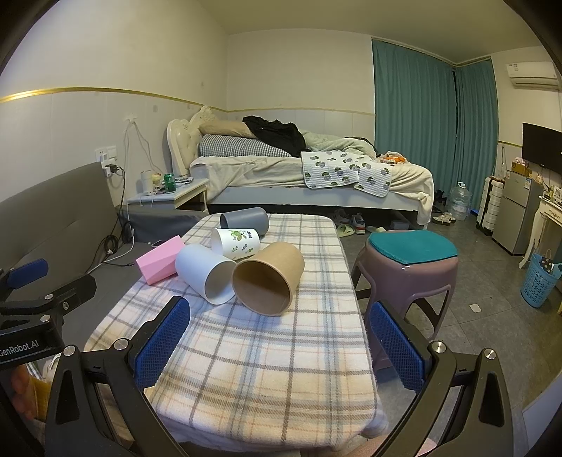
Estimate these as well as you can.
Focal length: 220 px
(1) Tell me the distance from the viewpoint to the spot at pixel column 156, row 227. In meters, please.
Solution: about 0.904 m
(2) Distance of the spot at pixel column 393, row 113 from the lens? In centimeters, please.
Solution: about 243.8 cm
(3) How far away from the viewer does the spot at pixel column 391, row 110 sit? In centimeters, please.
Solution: about 241.9 cm
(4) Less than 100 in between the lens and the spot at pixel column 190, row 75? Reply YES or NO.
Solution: YES
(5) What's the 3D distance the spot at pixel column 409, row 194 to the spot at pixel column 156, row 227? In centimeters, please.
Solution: about 168.4 cm
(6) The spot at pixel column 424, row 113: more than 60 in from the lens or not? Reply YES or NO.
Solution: YES
